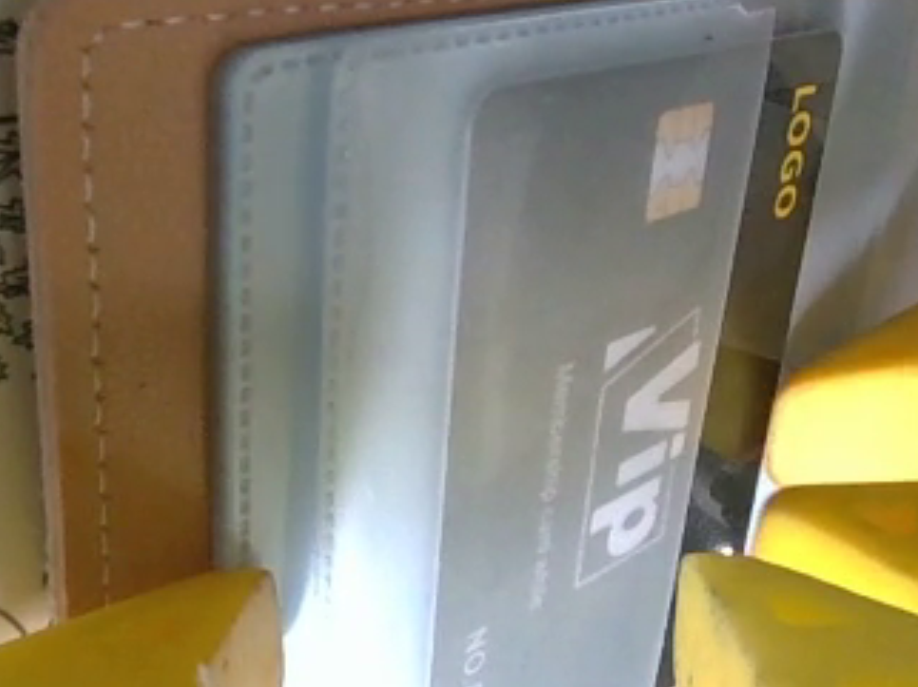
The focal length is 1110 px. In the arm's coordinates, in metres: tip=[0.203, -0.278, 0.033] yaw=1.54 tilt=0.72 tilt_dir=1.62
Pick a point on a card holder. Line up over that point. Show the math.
Card holder: pixel (121, 295)
Spot straight below the gripper: (393, 548)
Gap right in the image ≈ -0.020 m
Gap up in the image ≈ 0.031 m
Image right, in the arm's axes = (cos(yaw), sin(yaw)) = (cos(1.54), sin(1.54)) = (0.031, 1.000)
Image up, in the arm's axes = (-sin(yaw), cos(yaw)) = (-1.000, 0.031)
Move = gap right × image right + gap up × image up = -0.020 × (0.031, 1.000) + 0.031 × (-1.000, 0.031) = (-0.032, -0.019) m
Target = tip + move = (0.203, -0.278) + (-0.032, -0.019) = (0.171, -0.297) m
Length of the move = √((-0.032)² + (-0.019)²) = 0.037 m
Lined up to begin with (within 0.02 m)? 0.037 ≥ 0.02, so no
